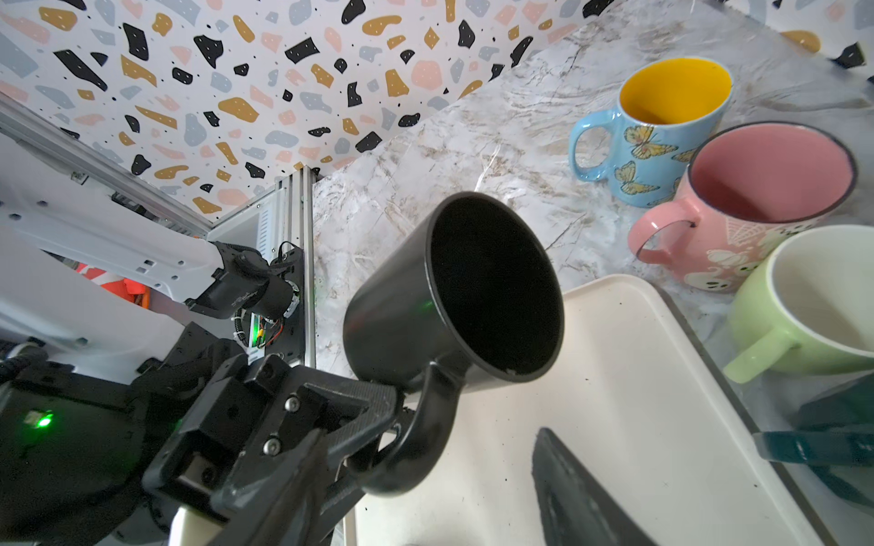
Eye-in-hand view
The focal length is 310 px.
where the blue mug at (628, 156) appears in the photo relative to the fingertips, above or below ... Above.
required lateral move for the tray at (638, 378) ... Right.
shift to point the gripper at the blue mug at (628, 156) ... 20 centimetres right, 4 centimetres up.
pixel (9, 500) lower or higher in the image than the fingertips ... Lower.
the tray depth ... 29 centimetres.
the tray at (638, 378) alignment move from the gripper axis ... 20 centimetres right, 13 centimetres down.
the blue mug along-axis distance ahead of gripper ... 26 centimetres.
